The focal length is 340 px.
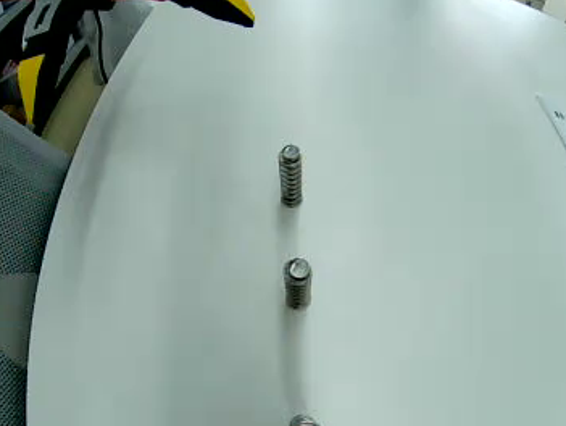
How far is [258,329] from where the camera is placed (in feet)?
0.724

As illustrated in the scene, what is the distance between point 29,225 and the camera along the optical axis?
0.275 m

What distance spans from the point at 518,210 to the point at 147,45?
0.492 m

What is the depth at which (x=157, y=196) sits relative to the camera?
0.280 meters

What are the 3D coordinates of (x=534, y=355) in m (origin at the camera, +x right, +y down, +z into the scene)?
(0.200, 0.103, 0.200)

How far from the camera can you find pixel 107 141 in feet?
1.053

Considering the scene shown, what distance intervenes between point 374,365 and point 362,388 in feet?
0.058

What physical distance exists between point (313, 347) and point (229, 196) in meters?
0.136

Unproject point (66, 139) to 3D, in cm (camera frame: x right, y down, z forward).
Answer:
(-104.3, -40.9, 141.4)

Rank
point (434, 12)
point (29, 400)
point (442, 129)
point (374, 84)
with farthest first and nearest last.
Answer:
point (434, 12) > point (374, 84) > point (442, 129) > point (29, 400)

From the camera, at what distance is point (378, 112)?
0.326 m

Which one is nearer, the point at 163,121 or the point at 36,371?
the point at 36,371

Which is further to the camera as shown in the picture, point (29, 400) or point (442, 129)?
point (442, 129)

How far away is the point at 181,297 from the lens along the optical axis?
0.767ft

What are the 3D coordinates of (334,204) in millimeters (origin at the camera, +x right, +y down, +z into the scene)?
(41, -7, 270)

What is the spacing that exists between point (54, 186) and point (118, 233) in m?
0.123

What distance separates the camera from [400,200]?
27.1 centimetres

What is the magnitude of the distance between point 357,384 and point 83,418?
0.667 ft

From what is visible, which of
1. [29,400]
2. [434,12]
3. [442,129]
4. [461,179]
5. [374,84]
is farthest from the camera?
[434,12]

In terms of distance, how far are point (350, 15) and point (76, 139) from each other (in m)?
1.440

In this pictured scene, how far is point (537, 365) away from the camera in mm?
195

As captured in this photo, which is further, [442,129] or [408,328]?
[442,129]

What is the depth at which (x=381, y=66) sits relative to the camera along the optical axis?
36.9cm
